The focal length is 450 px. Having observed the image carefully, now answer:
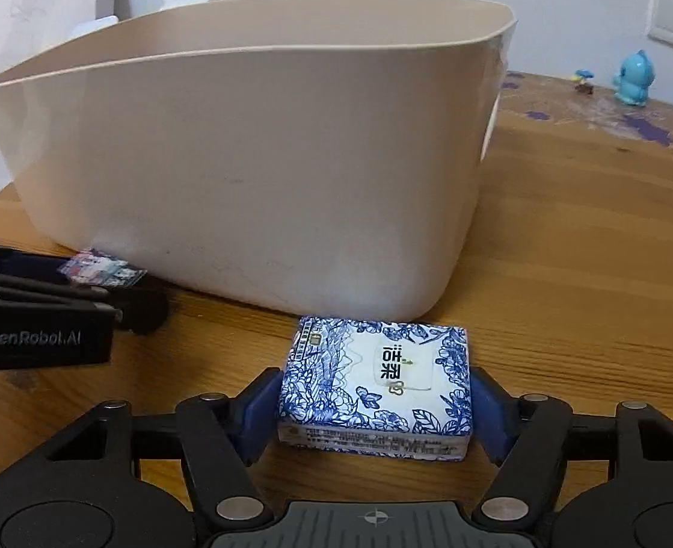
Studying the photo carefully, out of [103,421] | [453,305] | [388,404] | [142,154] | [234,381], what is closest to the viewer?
[103,421]

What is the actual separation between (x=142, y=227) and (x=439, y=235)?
4.95 inches

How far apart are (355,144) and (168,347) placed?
128 mm

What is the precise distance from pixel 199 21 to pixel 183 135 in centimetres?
25.0

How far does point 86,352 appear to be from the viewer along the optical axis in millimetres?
129

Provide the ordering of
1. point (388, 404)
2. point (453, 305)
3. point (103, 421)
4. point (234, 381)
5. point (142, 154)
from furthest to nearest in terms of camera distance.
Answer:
point (453, 305) → point (234, 381) → point (142, 154) → point (388, 404) → point (103, 421)

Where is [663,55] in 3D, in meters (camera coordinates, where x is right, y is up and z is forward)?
(0.438, 0.302, 0.438)

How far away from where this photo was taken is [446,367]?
13.6 cm

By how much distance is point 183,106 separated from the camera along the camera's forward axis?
0.130m

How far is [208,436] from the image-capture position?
0.080m

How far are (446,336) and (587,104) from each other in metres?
0.439

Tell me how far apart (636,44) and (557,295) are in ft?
1.624

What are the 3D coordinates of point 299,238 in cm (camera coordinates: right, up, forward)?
(-1.3, 1.2, 15.6)

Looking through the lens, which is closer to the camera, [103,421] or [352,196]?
[103,421]

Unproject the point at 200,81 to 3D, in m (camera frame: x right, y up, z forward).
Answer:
(-0.041, 0.057, 0.121)

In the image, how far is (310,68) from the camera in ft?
0.360

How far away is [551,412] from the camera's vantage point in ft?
0.280

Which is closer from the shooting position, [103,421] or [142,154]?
[103,421]

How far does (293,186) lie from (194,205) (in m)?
0.045

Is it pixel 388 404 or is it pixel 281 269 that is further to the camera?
pixel 281 269

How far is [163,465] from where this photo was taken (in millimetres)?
139

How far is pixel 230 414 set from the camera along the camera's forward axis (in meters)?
0.102

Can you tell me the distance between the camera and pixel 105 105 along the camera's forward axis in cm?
14.0
